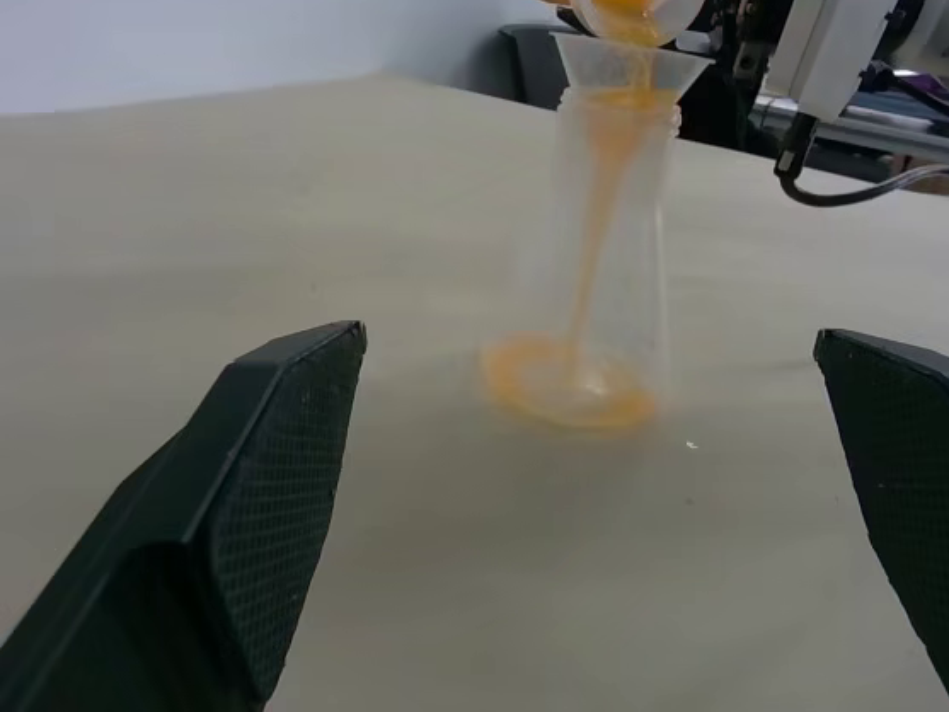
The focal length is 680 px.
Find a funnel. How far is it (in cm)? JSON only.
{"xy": [607, 74], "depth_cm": 23.9}
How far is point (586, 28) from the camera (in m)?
0.242
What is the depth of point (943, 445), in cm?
7.2
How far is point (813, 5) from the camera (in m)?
0.230
